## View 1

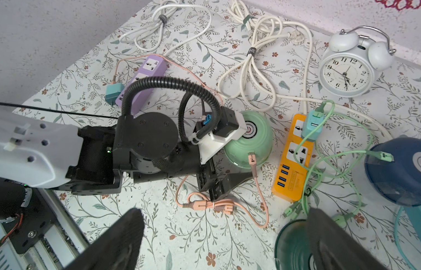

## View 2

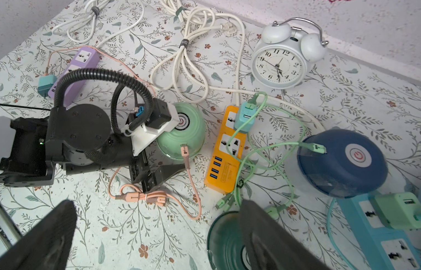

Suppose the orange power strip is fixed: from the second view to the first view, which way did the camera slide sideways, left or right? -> left
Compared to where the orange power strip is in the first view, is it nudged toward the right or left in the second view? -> left
